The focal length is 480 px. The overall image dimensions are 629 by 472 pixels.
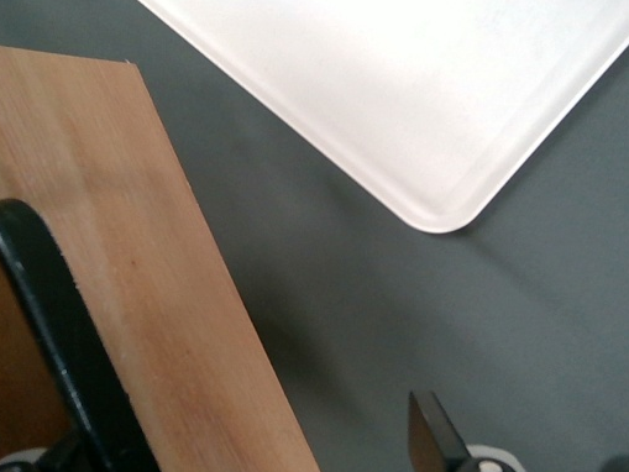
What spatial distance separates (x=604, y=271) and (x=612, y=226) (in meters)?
0.028

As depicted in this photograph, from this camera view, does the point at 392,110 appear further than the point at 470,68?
Yes

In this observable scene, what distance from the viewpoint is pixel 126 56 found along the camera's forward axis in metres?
0.431

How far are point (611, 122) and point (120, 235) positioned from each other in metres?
0.276

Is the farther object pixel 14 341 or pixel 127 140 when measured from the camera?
pixel 127 140

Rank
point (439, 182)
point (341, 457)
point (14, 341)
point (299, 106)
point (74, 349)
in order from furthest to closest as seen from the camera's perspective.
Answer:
point (341, 457), point (299, 106), point (439, 182), point (14, 341), point (74, 349)

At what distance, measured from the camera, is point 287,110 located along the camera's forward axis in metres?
0.369

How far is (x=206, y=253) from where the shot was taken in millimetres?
200

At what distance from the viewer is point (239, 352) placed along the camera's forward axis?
196 millimetres

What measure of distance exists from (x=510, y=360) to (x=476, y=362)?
2.4 centimetres

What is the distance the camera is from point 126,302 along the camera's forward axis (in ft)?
0.546

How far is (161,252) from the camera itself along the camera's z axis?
0.184 meters

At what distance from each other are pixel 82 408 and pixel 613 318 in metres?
0.313

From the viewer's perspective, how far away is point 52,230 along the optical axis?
15.5 centimetres

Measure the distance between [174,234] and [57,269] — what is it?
0.267 ft

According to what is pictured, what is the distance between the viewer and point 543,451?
1.128 ft

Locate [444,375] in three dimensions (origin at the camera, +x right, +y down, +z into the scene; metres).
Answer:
(0.098, 0.106, 0.364)

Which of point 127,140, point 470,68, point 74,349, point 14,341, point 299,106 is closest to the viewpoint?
point 74,349

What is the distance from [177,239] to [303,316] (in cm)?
23.2

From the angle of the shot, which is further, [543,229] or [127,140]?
[543,229]

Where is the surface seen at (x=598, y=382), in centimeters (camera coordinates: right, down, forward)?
(18.6, 9.6, 31.7)

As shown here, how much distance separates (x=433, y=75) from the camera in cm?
31.8

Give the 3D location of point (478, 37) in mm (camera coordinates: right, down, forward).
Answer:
(102, -124, 301)
